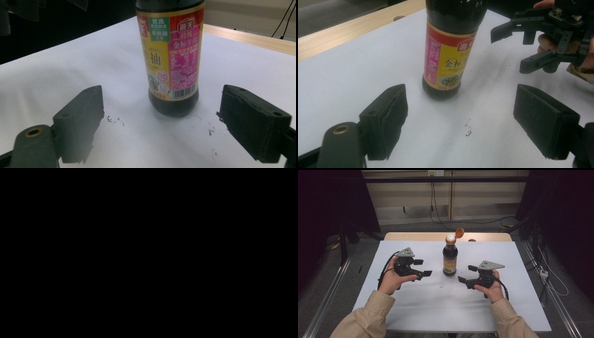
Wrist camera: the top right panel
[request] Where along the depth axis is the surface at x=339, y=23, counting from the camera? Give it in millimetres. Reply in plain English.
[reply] 1475 millimetres or so.
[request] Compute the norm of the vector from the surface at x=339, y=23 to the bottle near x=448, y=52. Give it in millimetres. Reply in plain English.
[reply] Close to 1758 millimetres.
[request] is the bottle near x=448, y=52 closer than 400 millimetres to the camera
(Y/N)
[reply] Y
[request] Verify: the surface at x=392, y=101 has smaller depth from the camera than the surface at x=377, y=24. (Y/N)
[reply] Y
